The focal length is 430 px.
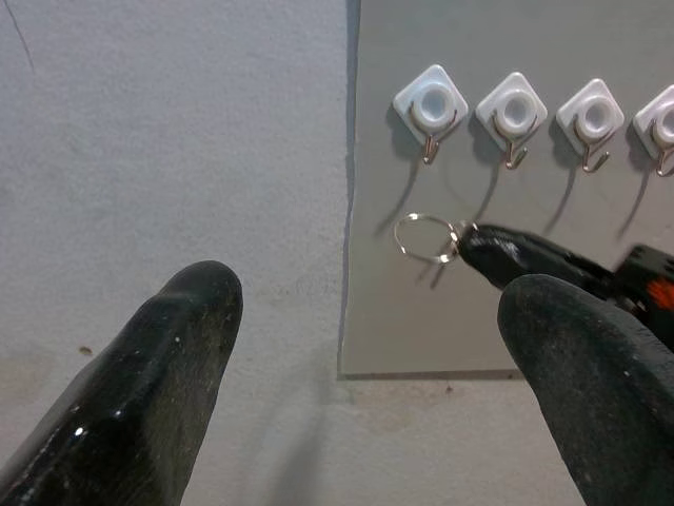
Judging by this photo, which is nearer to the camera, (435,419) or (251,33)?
(251,33)

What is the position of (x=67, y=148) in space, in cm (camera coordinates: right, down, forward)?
(-17.6, -6.4, 26.9)

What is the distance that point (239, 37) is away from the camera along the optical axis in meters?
0.269

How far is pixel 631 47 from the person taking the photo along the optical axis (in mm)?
295

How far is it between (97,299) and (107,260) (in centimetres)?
3.0

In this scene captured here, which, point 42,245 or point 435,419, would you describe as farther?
point 435,419

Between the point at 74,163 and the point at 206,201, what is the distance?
3.39 inches

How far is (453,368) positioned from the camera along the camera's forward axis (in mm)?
346

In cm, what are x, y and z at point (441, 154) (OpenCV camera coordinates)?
(6.9, -6.6, 29.8)

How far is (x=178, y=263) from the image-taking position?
296 mm

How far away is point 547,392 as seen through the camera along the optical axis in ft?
0.272

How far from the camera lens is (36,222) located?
27.7cm

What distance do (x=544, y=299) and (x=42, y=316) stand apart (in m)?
0.326

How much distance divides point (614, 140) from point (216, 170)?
28.8 cm

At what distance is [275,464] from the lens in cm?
34.5

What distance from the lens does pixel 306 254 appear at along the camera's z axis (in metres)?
0.308

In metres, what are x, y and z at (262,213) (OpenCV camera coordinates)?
(-0.056, -0.024, 0.296)

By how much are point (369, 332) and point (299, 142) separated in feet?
0.493

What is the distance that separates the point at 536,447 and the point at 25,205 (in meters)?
0.446

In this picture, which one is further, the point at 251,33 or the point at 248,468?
the point at 248,468

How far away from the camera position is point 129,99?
10.54 inches
